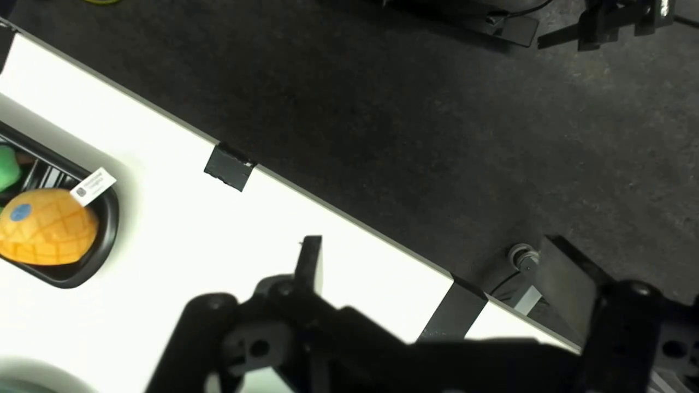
How much distance lies between the spot at (382, 37) and the spot at (260, 255), point to point, in m?
Answer:
about 0.91 m
Which one's nearer, the spot at (260, 255) or the spot at (382, 37)?
Answer:
the spot at (260, 255)
Estimate the camera's range to the spot at (380, 188). Report lengths in m.
Answer:
about 1.27 m
What's the z-distance of the spot at (667, 226) from the camera, in m?
Answer:
about 1.22 m
Tell me if the spot at (643, 266) is nearer to the camera than 0.6 m. True or false?
Answer:
false
Tell me the distance from the viewpoint to the spot at (437, 158). Report lengths in m.
Answer:
about 1.24 m
the depth at the spot at (331, 56), in m?
Answer:
about 1.21 m
